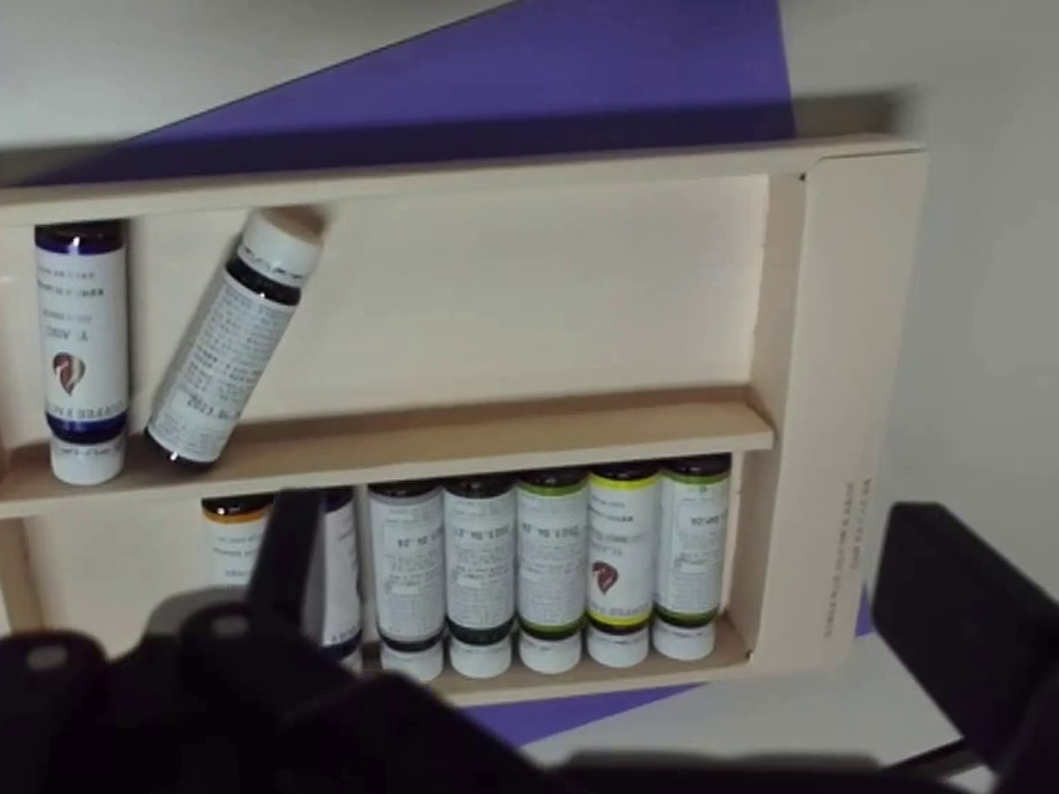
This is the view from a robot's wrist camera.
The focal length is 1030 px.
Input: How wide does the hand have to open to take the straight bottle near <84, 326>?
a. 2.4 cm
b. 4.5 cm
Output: a. 2.4 cm
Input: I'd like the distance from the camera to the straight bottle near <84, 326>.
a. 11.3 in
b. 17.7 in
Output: a. 11.3 in
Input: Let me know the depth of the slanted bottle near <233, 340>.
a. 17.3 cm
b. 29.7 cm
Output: b. 29.7 cm
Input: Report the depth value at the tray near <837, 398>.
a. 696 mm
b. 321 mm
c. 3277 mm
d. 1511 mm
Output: b. 321 mm
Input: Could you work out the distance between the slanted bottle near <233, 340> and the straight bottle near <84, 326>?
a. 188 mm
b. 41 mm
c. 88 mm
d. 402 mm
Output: b. 41 mm
